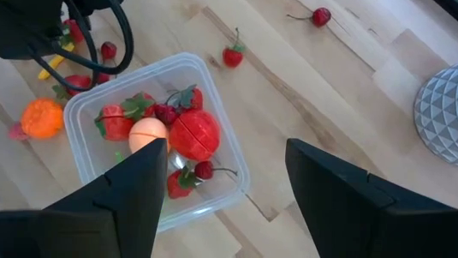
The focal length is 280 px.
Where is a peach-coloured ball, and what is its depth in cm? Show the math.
Position in the image: (147, 133)
Endpoints: (128, 139), (165, 126)
Apparent size = √((165 − 128)² + (139 − 126)²) = 39 px
True size ≈ 4.4 cm
Depth = focal length × true size ÷ apparent size = 280 × 4.4 ÷ 39 = 31.6 cm
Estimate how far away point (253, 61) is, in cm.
37.4
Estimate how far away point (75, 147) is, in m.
0.300
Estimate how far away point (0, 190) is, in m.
0.367
